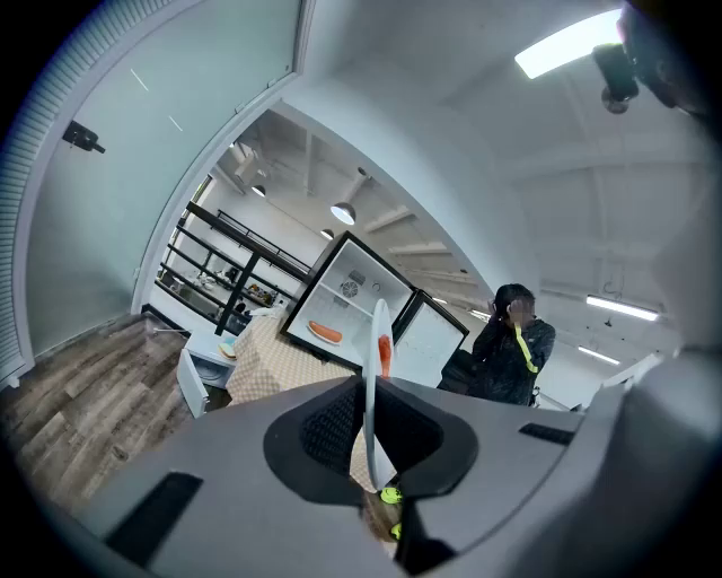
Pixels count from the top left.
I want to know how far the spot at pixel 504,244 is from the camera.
Approximately 2.046 m.
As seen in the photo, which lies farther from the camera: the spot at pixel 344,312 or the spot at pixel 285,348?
The farther one is the spot at pixel 344,312.
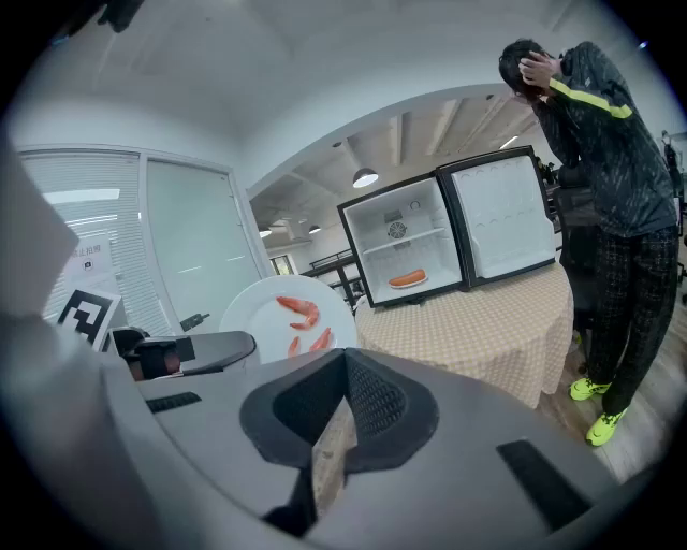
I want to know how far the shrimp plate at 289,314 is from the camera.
Approximately 0.180 m.
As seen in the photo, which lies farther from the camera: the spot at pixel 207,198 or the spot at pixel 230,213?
The farther one is the spot at pixel 230,213.
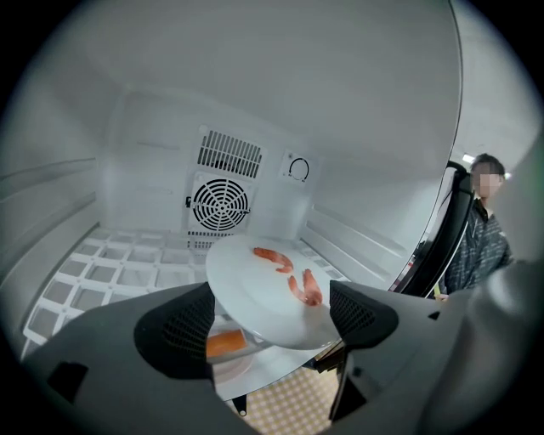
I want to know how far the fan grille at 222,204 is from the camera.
Approximately 0.173 m.
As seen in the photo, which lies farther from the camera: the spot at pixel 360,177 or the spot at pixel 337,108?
The farther one is the spot at pixel 360,177.
